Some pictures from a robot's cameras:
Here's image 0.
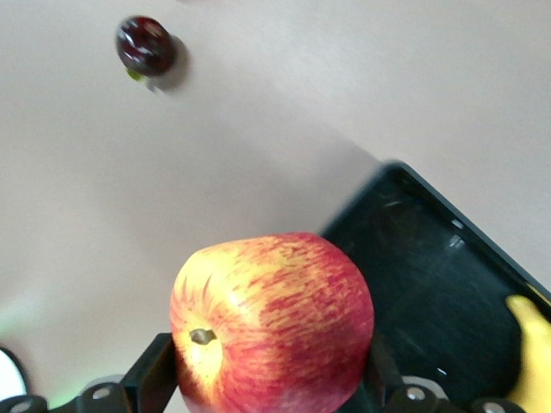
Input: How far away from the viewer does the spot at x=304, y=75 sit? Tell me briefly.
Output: 15.3 inches or so.
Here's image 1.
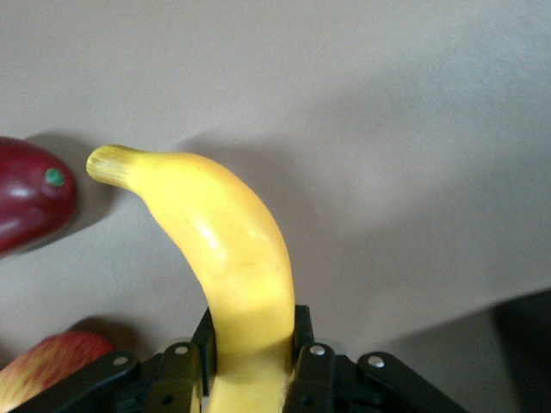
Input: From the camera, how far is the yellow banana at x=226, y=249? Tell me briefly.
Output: The yellow banana at x=226, y=249 sits about 4.8 inches away.
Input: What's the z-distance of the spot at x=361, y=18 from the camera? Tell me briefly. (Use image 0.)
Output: Approximately 14.3 inches.
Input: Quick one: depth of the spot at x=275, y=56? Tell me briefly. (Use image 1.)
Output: It's about 7.1 inches away.
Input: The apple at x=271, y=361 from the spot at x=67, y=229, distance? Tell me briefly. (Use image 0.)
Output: Just about 19.6 inches.
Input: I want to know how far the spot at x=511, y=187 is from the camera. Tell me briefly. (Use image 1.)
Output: 7.0 inches or so.
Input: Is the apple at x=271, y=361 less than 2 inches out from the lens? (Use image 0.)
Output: No.
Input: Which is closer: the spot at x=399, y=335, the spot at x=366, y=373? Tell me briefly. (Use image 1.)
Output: It looks like the spot at x=366, y=373 is nearer.
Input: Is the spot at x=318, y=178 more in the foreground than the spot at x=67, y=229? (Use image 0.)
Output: Yes.
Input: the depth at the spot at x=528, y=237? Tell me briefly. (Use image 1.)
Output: The camera is 7.1 inches from the spot at x=528, y=237.
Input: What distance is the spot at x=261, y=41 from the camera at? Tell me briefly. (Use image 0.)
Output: I'd say 15.9 inches.
